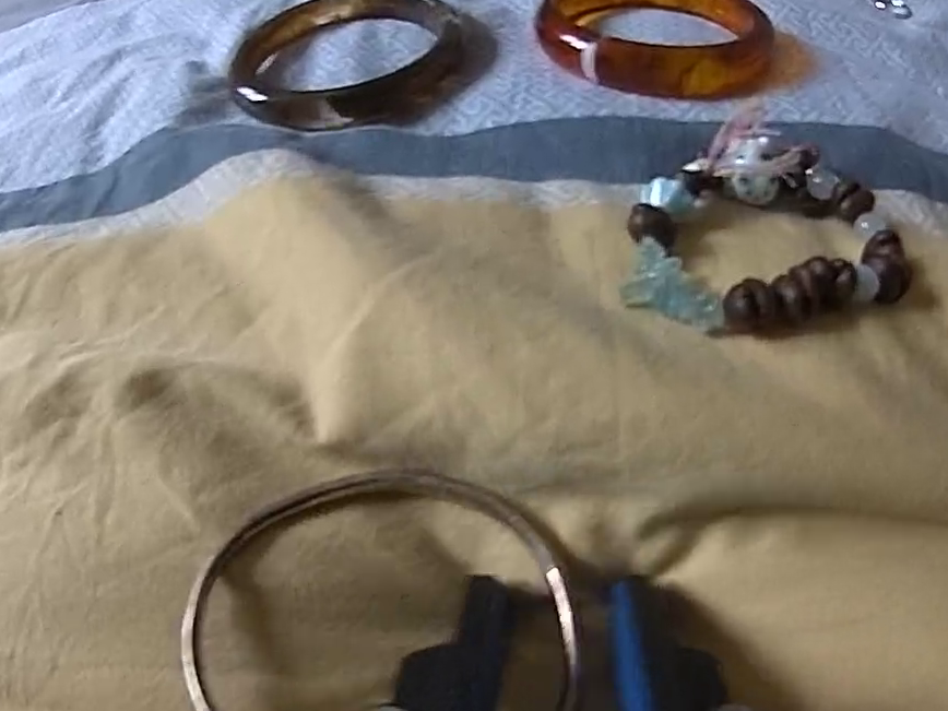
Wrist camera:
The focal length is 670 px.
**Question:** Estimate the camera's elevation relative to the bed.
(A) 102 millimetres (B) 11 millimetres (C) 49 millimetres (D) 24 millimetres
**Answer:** (A) 102 millimetres

